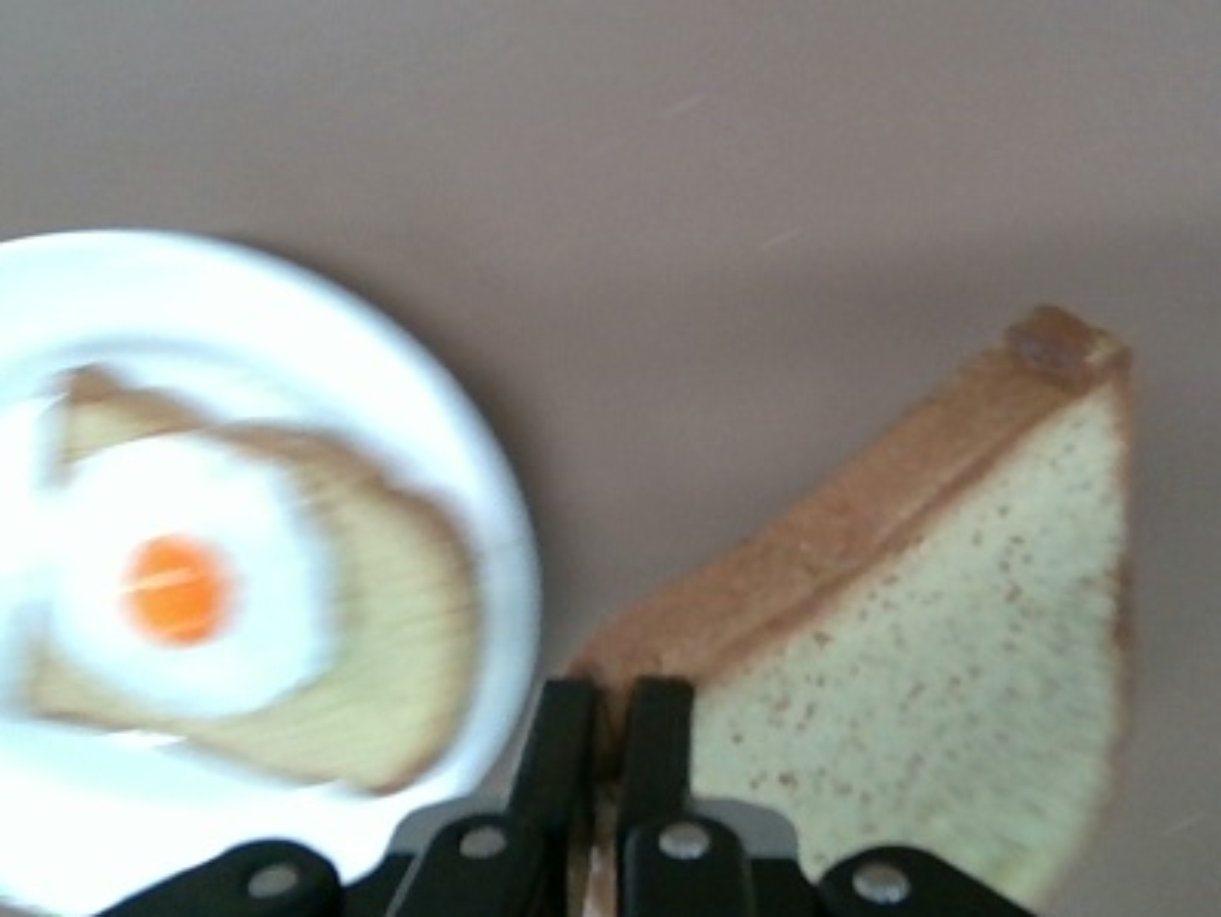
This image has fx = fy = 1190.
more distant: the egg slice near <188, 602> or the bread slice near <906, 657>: egg slice
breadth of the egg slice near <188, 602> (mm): 83
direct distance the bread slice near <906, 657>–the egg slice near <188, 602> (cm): 23.9
